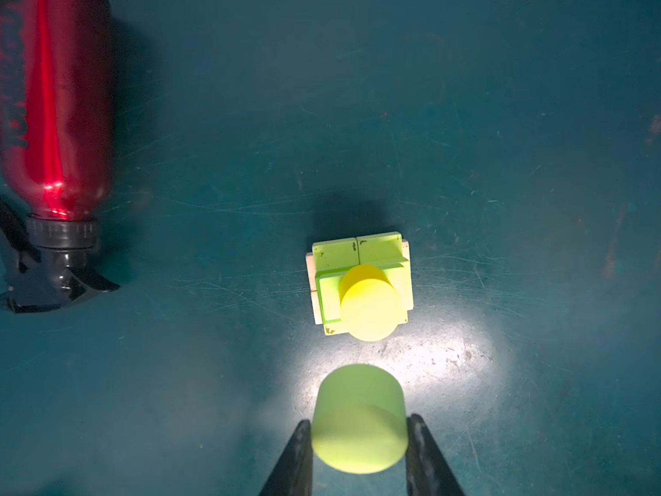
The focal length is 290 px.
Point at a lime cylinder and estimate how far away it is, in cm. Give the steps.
Position in the image: (359, 421)
Opposite edges: (313, 419), (406, 419)
Size in the image = 406 - 313 = 93 px
True size ≈ 2.9 cm
Distance = focal length × true size / size in the image = 290 × 2.9 / 93 = 9.0 cm
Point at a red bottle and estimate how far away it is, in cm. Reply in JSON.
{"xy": [46, 19], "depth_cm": 14.4}
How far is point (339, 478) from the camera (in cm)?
26.6
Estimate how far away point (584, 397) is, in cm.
27.0
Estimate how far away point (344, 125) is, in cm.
20.6
